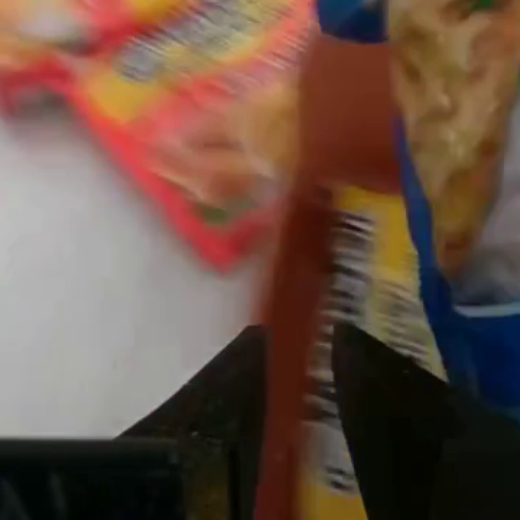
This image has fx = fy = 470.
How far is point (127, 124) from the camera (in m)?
0.205
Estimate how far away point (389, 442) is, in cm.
7.2
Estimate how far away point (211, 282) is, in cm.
19.3
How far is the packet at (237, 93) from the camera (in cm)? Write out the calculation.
Physical size ≈ 10.4 cm
Endpoints: (135, 181), (309, 31)
Size in pixels = √((309 − 135)² + (181 − 31)²) = 230 px
Depth = focal length × physical size ÷ size in pixels = 470 × 10.4 ÷ 230 = 21.3 cm
